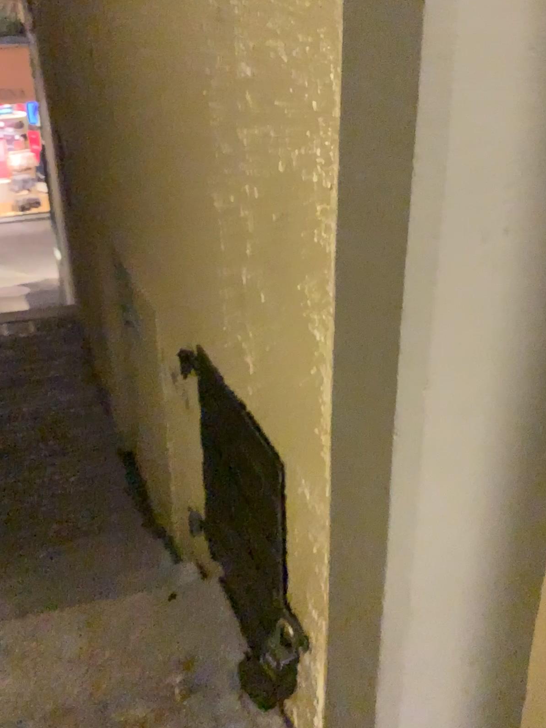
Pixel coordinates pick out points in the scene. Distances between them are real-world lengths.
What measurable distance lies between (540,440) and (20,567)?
2354 mm

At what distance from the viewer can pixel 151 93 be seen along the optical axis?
6.57 feet

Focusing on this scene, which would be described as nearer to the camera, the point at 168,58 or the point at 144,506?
the point at 168,58

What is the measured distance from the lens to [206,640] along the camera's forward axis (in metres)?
1.84

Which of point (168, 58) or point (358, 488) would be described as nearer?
point (358, 488)

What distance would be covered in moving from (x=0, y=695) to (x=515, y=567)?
4.09 feet

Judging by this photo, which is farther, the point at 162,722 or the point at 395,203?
the point at 162,722

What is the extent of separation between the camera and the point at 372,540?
1.06 m

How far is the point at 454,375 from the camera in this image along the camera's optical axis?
0.89 meters

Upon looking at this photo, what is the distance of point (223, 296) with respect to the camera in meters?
1.65

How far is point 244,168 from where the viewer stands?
1.34m

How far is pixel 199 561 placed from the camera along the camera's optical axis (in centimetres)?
250

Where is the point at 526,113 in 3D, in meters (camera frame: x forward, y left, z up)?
(0.80, -0.28, 0.27)

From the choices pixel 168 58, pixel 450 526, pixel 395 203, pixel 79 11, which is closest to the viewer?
pixel 395 203

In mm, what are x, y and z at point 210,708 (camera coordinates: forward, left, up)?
(1644, 141, -775)

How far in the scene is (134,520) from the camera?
11.9ft

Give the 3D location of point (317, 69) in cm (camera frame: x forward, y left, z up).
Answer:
(100, -6, 40)

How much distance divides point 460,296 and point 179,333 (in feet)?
4.89

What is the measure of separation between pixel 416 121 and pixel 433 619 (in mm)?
706

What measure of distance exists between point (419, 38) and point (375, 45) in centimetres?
11

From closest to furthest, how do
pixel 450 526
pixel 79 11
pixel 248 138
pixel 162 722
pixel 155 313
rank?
pixel 450 526
pixel 248 138
pixel 162 722
pixel 155 313
pixel 79 11

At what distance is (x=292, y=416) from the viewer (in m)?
1.30

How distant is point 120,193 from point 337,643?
2096 mm
